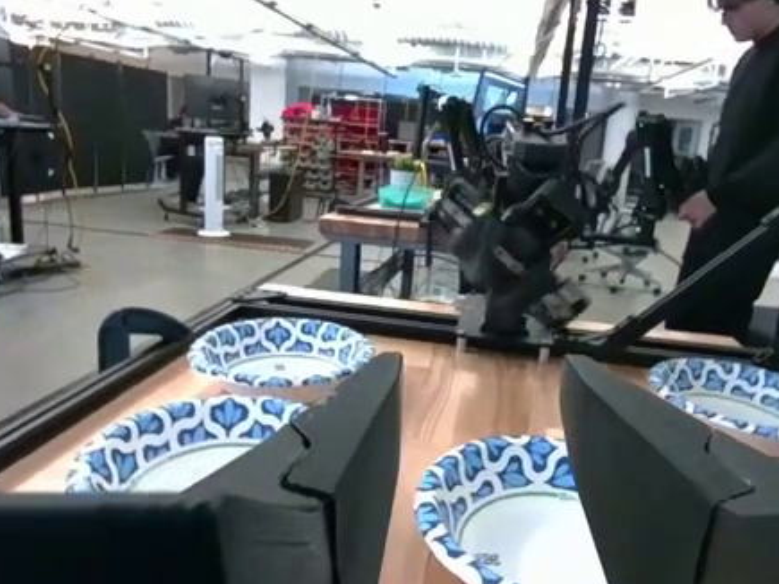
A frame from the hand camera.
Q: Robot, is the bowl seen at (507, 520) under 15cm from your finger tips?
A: No
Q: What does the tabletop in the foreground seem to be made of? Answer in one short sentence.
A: The tabletop seems to be made of wood.
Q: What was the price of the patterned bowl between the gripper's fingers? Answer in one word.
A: Unknown
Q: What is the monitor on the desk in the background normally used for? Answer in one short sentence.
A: It is normally used to display images and text from a computer.
